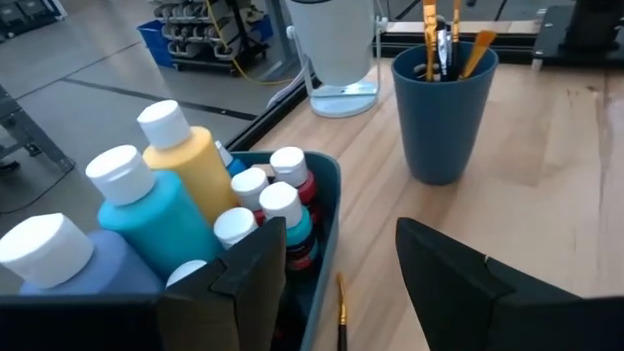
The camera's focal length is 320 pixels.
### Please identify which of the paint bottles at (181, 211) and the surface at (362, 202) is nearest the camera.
The paint bottles at (181, 211) is nearer the lens.

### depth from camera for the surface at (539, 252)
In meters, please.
Roughly 0.259 m.

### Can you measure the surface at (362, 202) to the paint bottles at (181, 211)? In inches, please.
roughly 7.8 in

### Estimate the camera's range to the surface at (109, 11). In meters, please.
It's roughly 5.415 m from the lens.

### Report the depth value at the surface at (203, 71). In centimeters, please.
Depth: 313.7 cm.

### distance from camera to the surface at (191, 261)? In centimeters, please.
About 19.2 cm.

